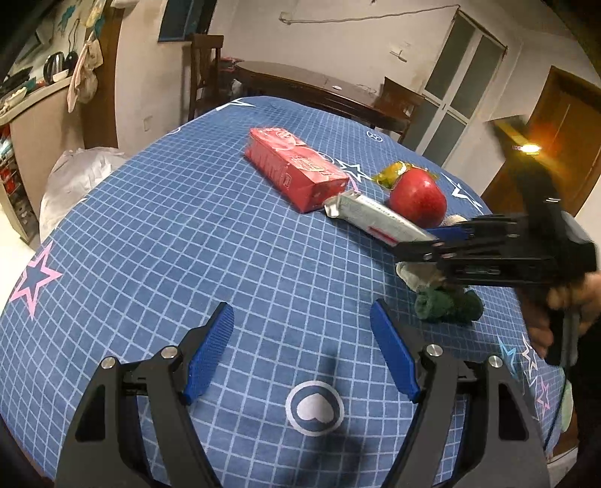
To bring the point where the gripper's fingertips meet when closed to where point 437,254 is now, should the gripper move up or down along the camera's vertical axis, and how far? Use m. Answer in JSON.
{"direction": "up", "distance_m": 0.030}

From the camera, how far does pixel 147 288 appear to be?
0.135 meters

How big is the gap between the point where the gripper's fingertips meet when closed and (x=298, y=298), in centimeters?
3.7

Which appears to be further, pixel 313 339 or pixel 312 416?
pixel 313 339

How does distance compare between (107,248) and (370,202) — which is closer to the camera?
(107,248)

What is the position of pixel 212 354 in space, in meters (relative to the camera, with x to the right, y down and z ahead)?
(-0.038, 0.044, 0.084)

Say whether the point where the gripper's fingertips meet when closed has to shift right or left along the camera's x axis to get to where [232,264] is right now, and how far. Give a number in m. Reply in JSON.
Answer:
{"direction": "left", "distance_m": 0.053}

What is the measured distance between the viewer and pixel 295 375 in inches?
5.07

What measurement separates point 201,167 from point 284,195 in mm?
108

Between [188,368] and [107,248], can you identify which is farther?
[107,248]

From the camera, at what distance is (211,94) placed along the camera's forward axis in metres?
1.515

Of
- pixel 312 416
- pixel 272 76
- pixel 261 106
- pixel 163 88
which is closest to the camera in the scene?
pixel 312 416

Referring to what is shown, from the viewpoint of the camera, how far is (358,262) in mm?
210

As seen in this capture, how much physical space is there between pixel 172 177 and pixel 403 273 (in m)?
0.265

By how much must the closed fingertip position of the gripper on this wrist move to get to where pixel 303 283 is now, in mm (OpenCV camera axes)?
(1, -7, 47)

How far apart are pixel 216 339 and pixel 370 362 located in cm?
11.1

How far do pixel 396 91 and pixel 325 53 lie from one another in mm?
725

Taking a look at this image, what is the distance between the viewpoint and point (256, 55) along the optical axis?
1.563 m

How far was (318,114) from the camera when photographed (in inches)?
19.90

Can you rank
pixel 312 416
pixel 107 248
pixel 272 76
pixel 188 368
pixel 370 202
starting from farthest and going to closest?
pixel 272 76 → pixel 370 202 → pixel 107 248 → pixel 312 416 → pixel 188 368

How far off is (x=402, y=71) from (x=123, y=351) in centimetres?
243.9

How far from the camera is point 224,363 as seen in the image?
121 millimetres

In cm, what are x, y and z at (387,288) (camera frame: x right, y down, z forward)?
(7.7, 3.6, 19.9)

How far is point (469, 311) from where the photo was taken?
7.33 inches

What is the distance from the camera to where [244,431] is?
0.097m

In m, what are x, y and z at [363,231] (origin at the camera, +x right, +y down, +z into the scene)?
(0.066, -0.019, 0.243)

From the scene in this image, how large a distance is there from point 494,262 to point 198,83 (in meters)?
1.977
